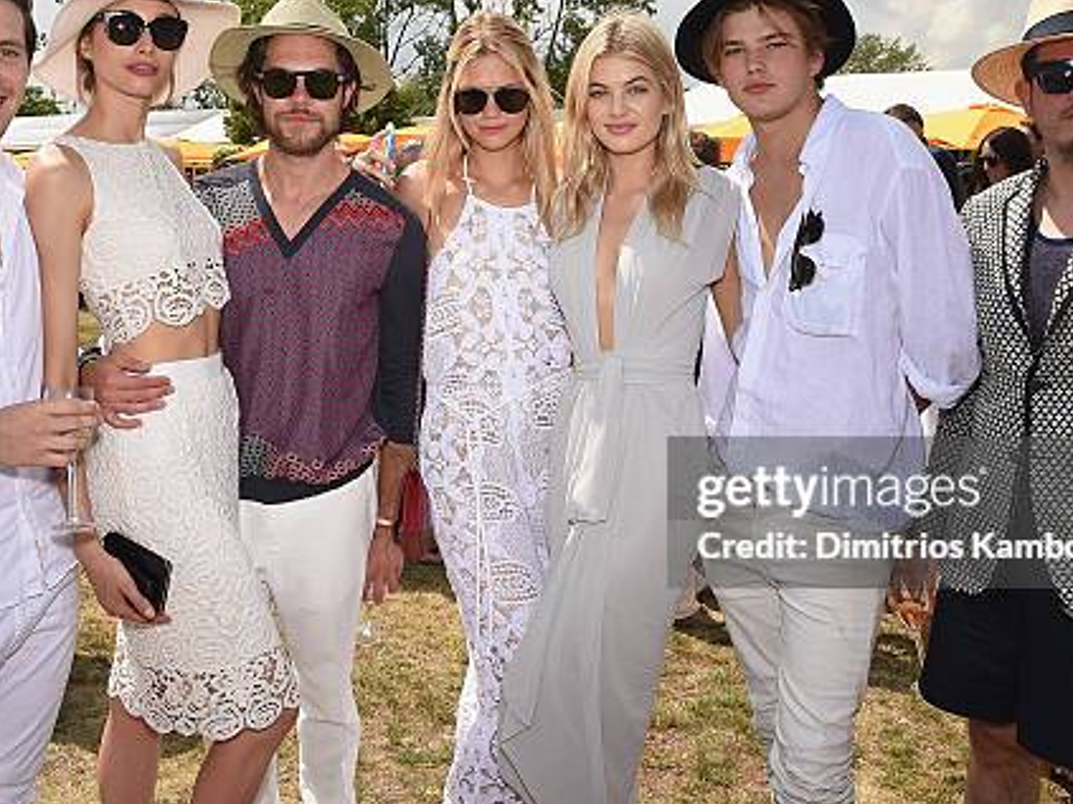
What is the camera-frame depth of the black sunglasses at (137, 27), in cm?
312.7
